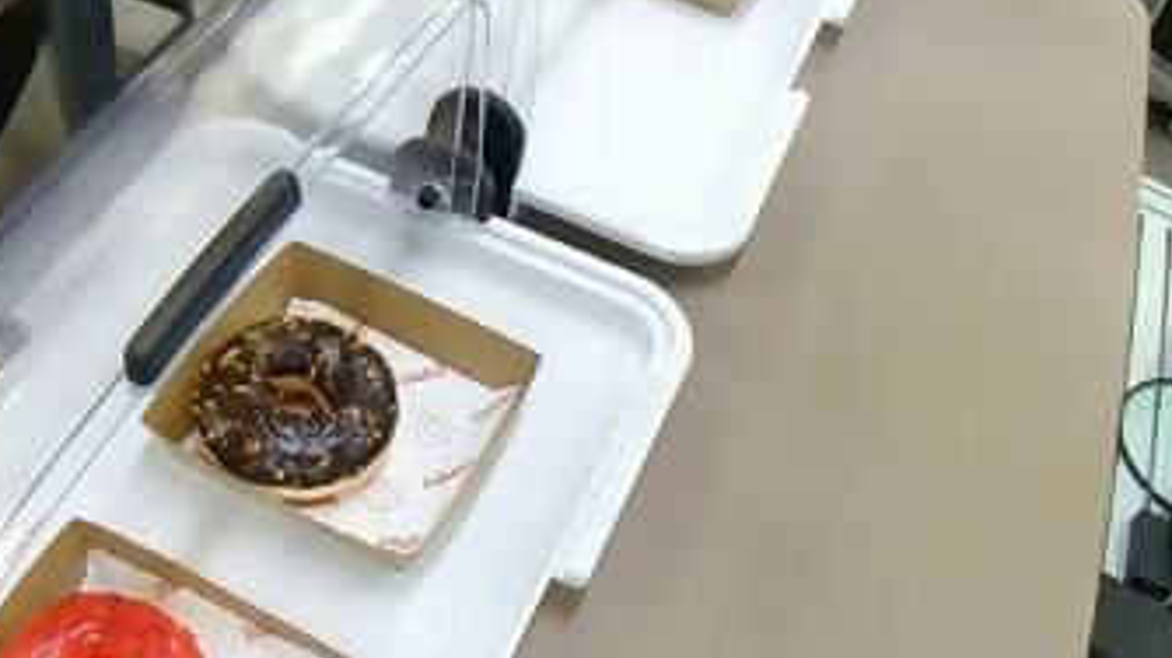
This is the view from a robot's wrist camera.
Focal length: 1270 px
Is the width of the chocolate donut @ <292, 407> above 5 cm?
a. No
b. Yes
b. Yes
